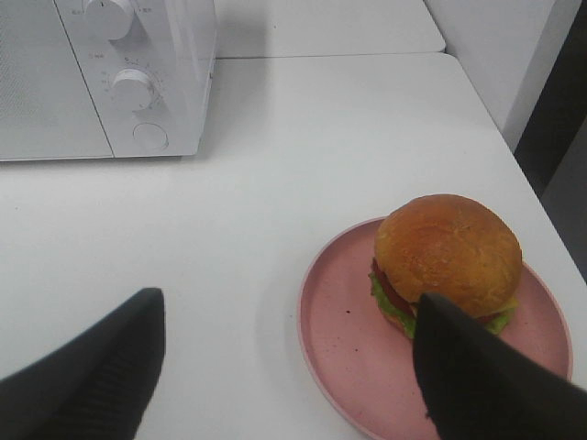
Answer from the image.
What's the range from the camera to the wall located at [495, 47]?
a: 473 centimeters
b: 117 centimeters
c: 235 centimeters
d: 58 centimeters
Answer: d: 58 centimeters
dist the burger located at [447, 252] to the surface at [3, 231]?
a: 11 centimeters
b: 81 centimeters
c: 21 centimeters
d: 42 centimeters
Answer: d: 42 centimeters
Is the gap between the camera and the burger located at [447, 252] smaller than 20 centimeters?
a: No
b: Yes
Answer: a: No
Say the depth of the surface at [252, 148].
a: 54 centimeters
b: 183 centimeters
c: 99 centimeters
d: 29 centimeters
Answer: a: 54 centimeters
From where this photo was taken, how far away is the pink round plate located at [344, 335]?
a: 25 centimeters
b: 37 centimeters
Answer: b: 37 centimeters
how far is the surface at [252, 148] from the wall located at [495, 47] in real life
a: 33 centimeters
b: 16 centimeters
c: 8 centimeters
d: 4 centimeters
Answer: a: 33 centimeters
